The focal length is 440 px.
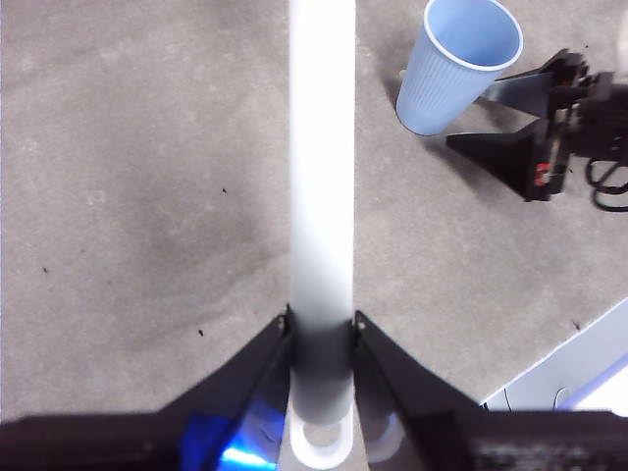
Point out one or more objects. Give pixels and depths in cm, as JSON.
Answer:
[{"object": "cup", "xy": [455, 69], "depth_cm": 34.7}]

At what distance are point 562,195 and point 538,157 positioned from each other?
0.113 m

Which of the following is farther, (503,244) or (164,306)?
(503,244)

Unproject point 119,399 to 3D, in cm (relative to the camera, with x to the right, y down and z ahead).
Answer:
(-13.9, 11.3, 30.9)

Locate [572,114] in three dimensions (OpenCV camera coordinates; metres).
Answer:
(0.190, -0.093, 0.339)

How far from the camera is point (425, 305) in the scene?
0.374 meters

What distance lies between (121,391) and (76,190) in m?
0.162

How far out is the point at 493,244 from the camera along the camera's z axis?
0.407 metres

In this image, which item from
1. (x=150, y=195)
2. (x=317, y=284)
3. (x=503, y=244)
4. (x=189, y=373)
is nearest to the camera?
(x=317, y=284)

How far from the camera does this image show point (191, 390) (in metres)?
0.087

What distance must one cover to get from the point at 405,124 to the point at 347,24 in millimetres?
335

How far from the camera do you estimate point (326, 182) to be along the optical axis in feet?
0.376

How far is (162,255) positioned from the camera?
1.152 ft

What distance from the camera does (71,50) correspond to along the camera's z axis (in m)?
0.407

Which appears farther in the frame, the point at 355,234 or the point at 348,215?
the point at 355,234

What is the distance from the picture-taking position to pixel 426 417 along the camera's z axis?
0.070 metres

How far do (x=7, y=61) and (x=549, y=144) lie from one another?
464 mm

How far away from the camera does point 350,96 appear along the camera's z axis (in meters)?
0.117
